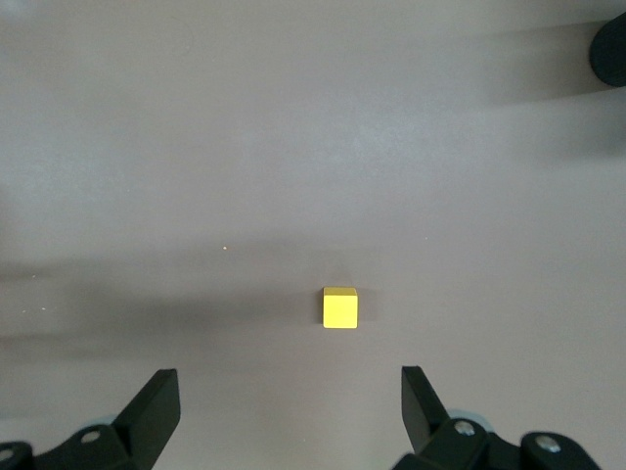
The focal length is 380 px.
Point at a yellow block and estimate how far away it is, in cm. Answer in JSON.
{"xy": [339, 299], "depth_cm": 53.9}
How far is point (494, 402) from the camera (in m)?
0.608
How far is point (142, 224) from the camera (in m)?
0.581
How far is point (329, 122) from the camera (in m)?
0.557
